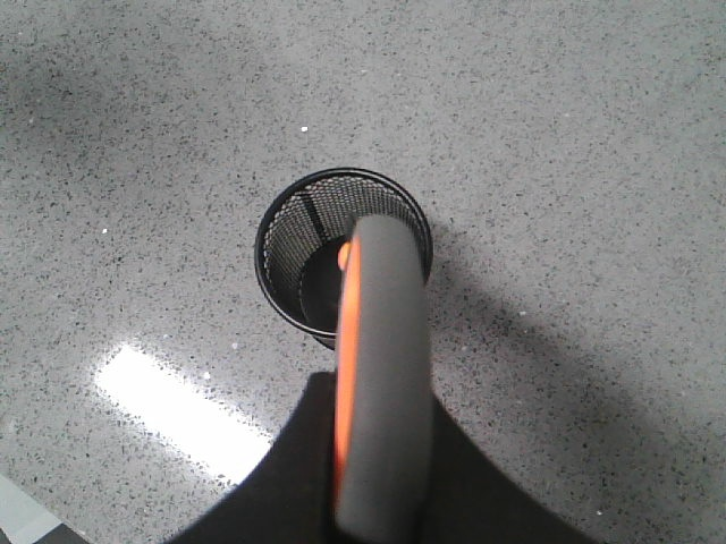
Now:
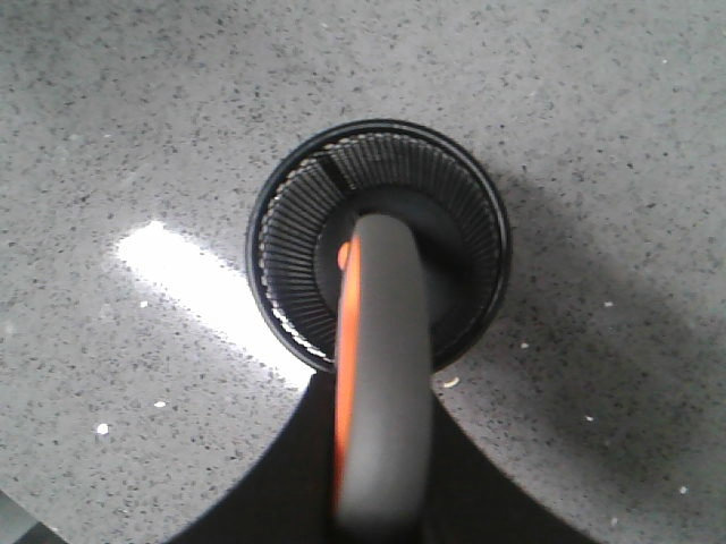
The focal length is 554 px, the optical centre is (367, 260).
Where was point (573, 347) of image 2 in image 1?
[499, 346]
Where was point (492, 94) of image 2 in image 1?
[424, 170]
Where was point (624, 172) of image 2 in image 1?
[522, 219]
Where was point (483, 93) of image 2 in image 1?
[418, 170]
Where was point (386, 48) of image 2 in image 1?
[346, 143]
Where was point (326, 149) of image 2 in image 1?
[306, 189]
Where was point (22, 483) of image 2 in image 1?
[53, 493]
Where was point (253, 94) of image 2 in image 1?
[251, 178]
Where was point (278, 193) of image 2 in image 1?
[275, 218]
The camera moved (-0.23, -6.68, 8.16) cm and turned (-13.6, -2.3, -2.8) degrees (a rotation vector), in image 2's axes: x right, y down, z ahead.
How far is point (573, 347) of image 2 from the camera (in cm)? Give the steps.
In image 1: (499, 346)
Lens distortion: small
Without the rotation = (499, 346) rotated by (13.6, 2.3, 2.8) degrees = (520, 221)
Shift in y = 221 − 347 = -126 px
Pixels from centre = 221 − 260 = -39 px
Depth = (focal length × move down − pixels from centre × move ahead) / shift = (554 × (-6.68) − (-39) × 8.16) / (-126) = (-3700.72 − (-318.24)) / (-126) = -3382.48 / (-126) = 26.8 cm
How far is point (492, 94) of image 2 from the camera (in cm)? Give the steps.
In image 1: (424, 170)
Lens distortion: small
Without the rotation = (424, 170) rotated by (13.6, 2.3, 2.8) degrees = (460, 30)
Shift in y = 30 − 94 = -64 px
Pixels from centre = 30 − 260 = -230 px
Depth = (focal length × move down − pixels from centre × move ahead) / shift = (554 × (-6.68) − (-230) × 8.16) / (-64) = (-3700.72 − (-1876.8)) / (-64) = -1823.92 / (-64) = 28.5 cm
